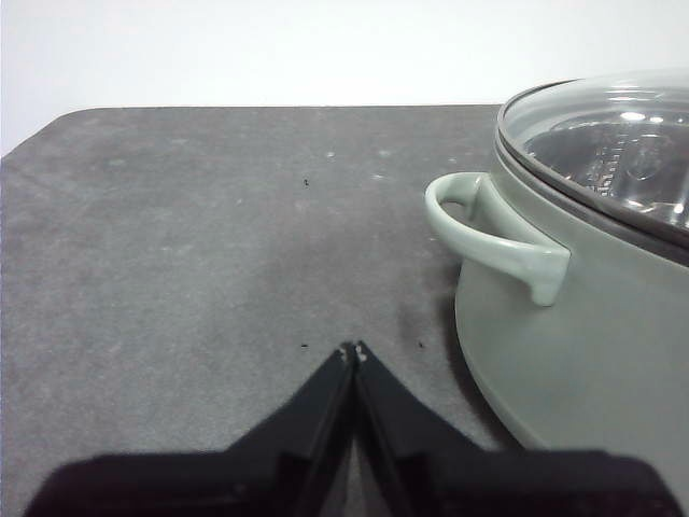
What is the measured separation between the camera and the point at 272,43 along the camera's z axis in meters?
0.69

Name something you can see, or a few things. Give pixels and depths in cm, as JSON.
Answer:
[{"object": "lid", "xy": [614, 140], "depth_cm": 29.7}]

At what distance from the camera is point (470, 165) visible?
54.7 centimetres

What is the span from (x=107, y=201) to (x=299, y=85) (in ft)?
1.20

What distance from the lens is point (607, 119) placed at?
293 millimetres

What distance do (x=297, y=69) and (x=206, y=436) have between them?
59.4 centimetres

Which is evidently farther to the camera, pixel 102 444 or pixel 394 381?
pixel 102 444

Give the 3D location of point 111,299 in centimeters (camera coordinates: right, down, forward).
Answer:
(-16.8, 2.8, 34.2)

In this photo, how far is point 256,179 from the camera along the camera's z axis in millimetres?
515

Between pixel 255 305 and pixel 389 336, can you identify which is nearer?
pixel 389 336

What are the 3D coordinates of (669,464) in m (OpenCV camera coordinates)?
(0.111, 0.072, 0.172)

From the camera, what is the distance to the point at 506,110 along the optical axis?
0.860 feet

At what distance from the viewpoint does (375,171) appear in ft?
1.75

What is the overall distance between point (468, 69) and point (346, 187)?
1.216 feet

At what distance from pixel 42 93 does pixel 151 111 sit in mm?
151

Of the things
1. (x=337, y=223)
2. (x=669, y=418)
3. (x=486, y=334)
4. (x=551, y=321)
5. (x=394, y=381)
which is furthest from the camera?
(x=337, y=223)

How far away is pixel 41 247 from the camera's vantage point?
397mm

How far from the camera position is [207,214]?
1.472 ft
